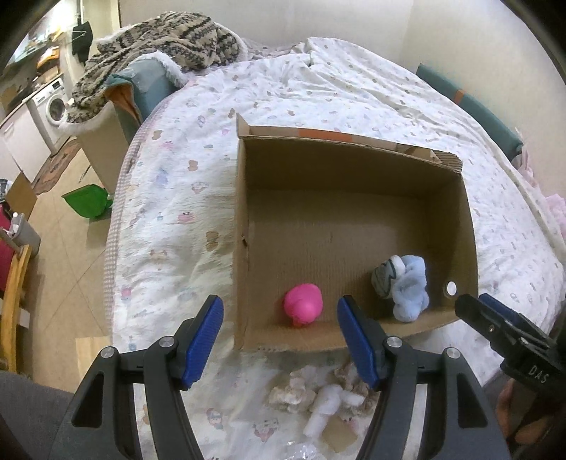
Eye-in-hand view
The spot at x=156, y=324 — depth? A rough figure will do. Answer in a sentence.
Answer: I'd estimate 21 cm.
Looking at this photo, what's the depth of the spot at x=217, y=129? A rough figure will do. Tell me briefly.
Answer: Maybe 42 cm.
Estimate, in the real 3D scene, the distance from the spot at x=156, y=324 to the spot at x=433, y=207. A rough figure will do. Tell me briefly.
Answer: Straight line: 41 cm.
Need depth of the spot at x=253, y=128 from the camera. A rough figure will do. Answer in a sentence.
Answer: I'd estimate 34 cm.
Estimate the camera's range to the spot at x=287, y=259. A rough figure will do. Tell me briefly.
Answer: Roughly 27 cm from the viewpoint.
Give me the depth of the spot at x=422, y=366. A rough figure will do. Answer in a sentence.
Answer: The spot at x=422, y=366 sits about 6 cm away.
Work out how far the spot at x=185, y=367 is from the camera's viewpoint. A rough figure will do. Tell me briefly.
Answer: Roughly 6 cm.
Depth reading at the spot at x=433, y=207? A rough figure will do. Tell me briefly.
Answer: 27 cm or so.
